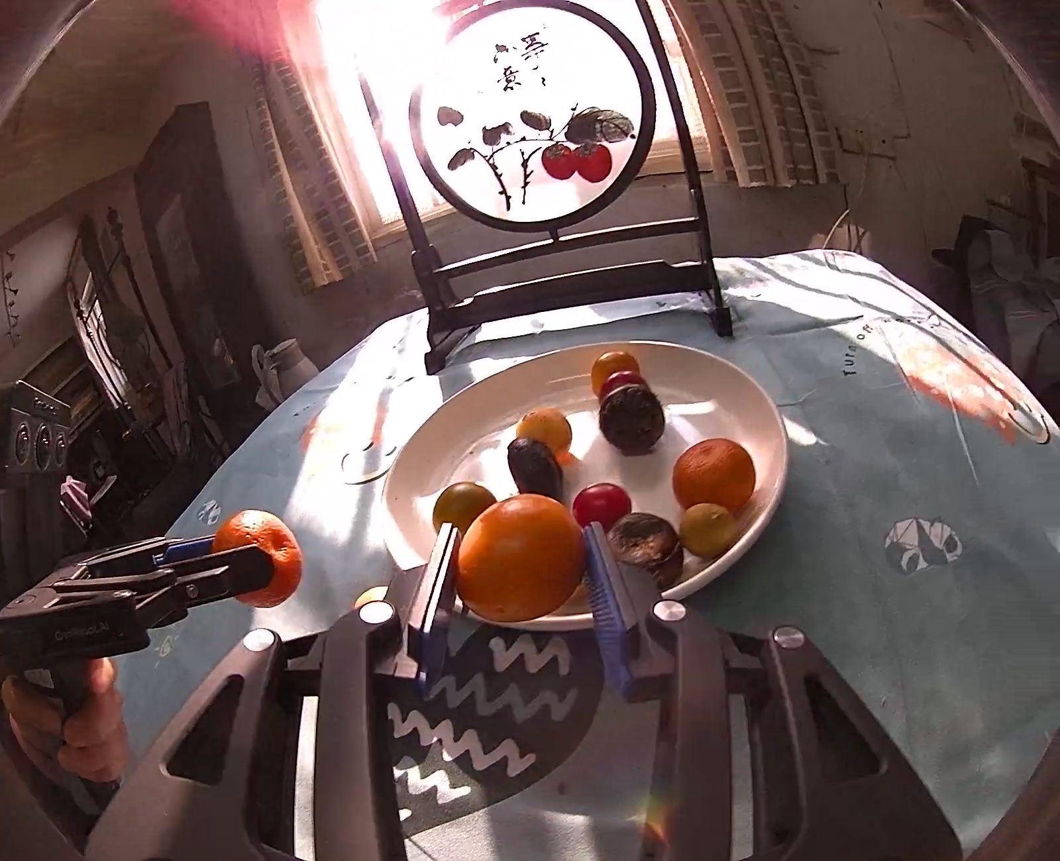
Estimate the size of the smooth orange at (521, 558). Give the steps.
True span: about 3.4 cm
Edge pixels: (458, 558), (583, 558)
Apparent span = 583 - 458 = 125 px
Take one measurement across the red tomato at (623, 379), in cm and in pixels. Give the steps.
True span: about 2.9 cm
Edge pixels: (601, 388), (640, 374)
Apparent span = sqrt((640 - 601)^2 + (388 - 374)^2) = 41 px
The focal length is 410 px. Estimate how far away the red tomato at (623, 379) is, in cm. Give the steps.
Distance = focal length * true span / apparent span = 410 * 2.9 / 41 = 29.0 cm
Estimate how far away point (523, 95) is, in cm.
33.8
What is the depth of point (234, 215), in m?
1.156
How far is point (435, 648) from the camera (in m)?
0.077
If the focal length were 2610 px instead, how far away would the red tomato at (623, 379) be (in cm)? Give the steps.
Distance = focal length * true span / apparent span = 2610 * 2.9 / 41 = 184.6 cm
